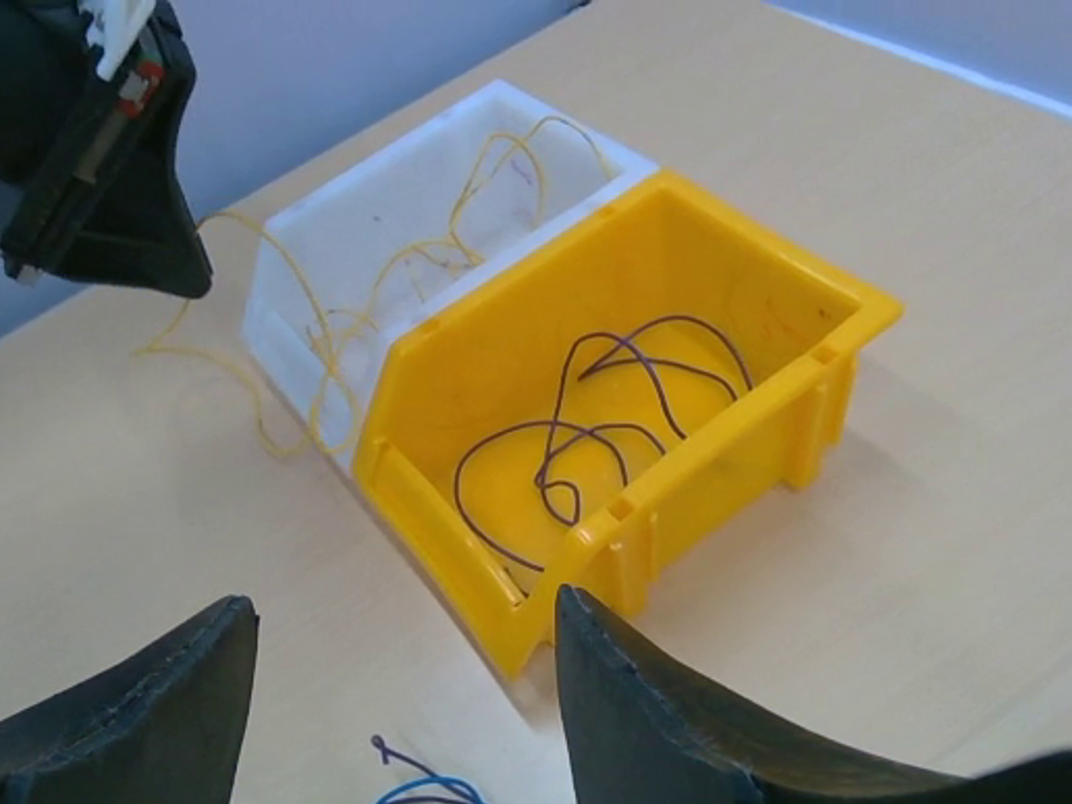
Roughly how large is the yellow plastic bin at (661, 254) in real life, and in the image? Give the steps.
Actual size ~ 18.4 cm
Edges: (414, 554), (809, 256)
Apparent size = sqrt((809 - 414)**2 + (554 - 256)**2) = 495 px
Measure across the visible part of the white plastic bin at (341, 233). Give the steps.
Actual size ~ 18.6 cm
Edges: (272, 381), (549, 109)
Apparent size = sqrt((549 - 272)**2 + (381 - 109)**2) = 388 px
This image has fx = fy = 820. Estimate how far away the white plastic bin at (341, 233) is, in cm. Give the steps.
Distance from the camera = focal length * actual size / apparent size = 820 * 18.6 / 388 = 39.3 cm
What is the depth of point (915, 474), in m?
0.321
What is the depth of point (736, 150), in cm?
45.8
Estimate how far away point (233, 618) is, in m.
0.131
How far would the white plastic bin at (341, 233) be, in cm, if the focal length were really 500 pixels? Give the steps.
Distance from the camera = focal length * actual size / apparent size = 500 * 18.6 / 388 = 24.0 cm
